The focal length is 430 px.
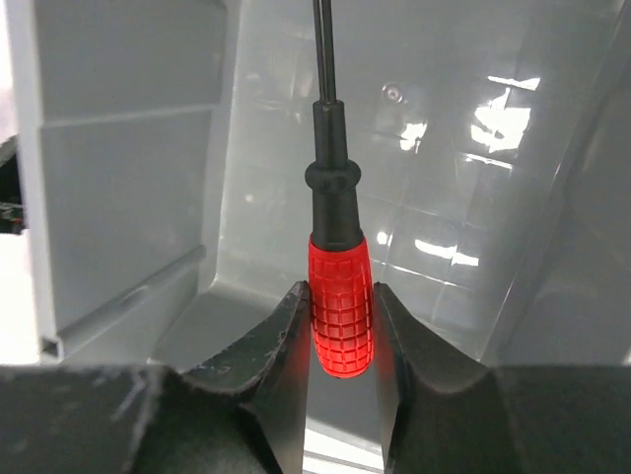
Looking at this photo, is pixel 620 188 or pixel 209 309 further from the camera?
pixel 209 309

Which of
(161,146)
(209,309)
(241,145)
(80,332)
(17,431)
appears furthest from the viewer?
(209,309)

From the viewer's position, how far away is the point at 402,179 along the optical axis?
31.8 centimetres

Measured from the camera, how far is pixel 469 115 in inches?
11.35

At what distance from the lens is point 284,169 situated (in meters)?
0.346

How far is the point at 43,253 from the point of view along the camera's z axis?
223 millimetres

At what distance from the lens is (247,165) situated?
0.355 metres

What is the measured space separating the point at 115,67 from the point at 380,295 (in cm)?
19.4

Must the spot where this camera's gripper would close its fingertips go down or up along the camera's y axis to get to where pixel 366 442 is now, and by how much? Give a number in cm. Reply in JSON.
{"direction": "down", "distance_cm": 13.1}

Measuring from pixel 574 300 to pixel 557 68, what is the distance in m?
0.153

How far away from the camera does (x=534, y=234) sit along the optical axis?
298 millimetres

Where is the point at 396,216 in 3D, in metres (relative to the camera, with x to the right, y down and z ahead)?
(0.064, -0.016, 0.329)

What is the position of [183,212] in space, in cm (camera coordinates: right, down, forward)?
(-10.1, -1.8, 33.2)

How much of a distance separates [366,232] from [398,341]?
0.253 meters

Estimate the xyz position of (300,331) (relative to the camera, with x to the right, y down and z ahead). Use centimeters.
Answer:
(-0.4, 2.2, 9.8)

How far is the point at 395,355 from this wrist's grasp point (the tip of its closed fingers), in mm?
65

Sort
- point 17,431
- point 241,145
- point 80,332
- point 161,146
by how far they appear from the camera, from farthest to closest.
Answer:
1. point 241,145
2. point 161,146
3. point 80,332
4. point 17,431

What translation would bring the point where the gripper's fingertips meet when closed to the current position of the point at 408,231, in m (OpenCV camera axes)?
(0.064, -0.024, 0.180)

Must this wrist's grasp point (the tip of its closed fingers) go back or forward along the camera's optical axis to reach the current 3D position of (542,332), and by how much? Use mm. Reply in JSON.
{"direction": "forward", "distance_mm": 98}

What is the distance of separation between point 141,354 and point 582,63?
0.374 meters

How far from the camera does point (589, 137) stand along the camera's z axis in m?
0.255

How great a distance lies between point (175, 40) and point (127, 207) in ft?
0.352

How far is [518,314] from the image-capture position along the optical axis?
1.000ft

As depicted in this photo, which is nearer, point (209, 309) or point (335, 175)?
point (335, 175)

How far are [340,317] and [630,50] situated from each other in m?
0.245

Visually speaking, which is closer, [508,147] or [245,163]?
[508,147]

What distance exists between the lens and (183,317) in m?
0.376
